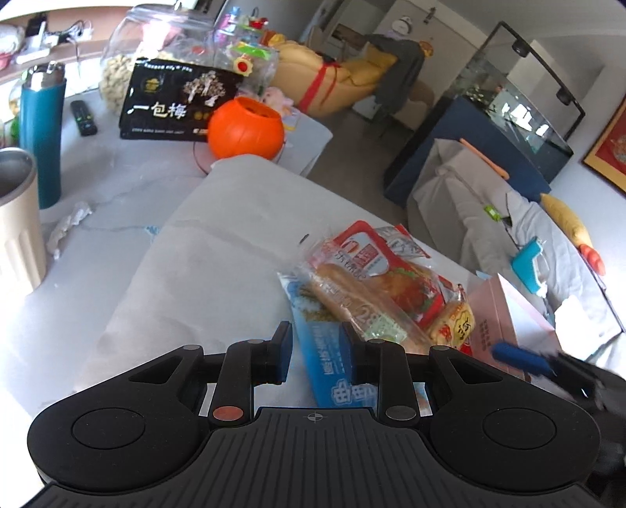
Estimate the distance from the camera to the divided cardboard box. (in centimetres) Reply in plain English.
This photo doesn't show any divided cardboard box.
